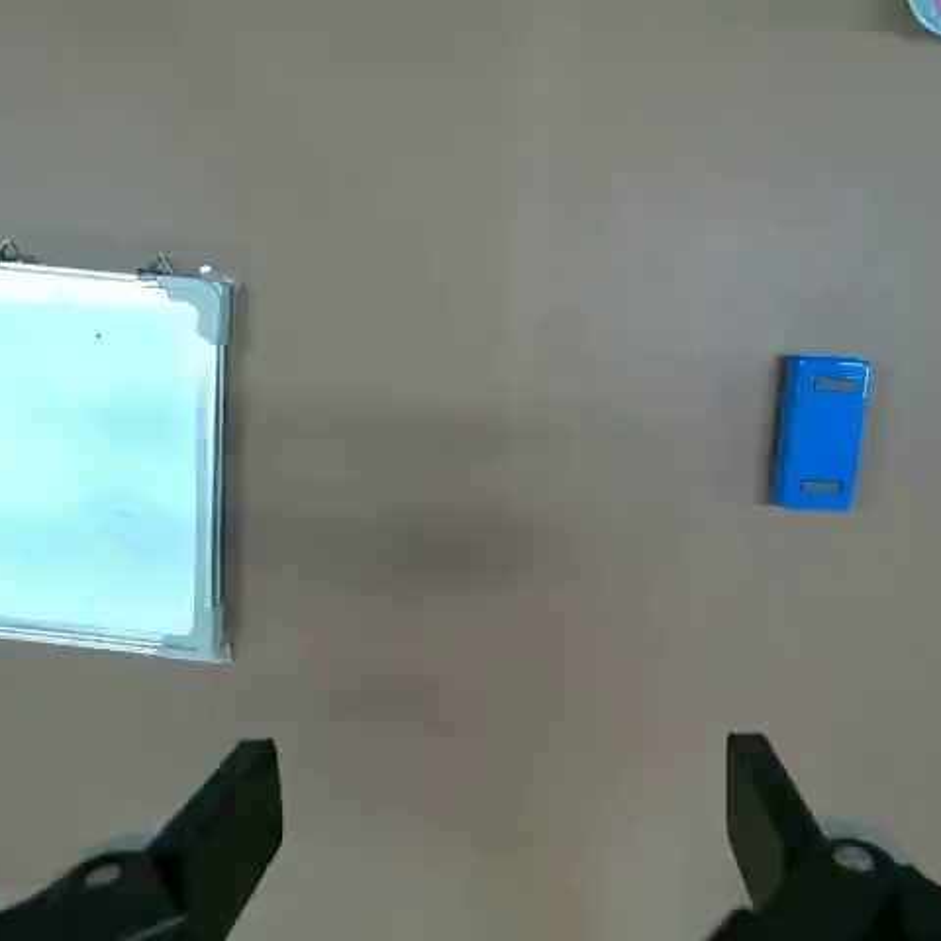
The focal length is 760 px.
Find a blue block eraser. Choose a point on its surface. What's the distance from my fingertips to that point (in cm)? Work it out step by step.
Where the fingertips would meet: pixel (509, 739), depth ≈ 15.6 cm
Blue block eraser: pixel (826, 387), depth ≈ 52.4 cm
Forward = object depth - fingertip depth = 52.4 - 15.6 = 36.8 cm
Right of the fingertips ≈ 19.8 cm
Down from the fingertips ≈ -11.5 cm
Distance = sqrt(forward^2 + right^2 + down^2) = sqrt(36.8^2 + 19.8^2 + (-11.5)^2) = 43.3 cm
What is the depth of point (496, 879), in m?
0.634
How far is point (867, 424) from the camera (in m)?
0.560
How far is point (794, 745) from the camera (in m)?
0.604
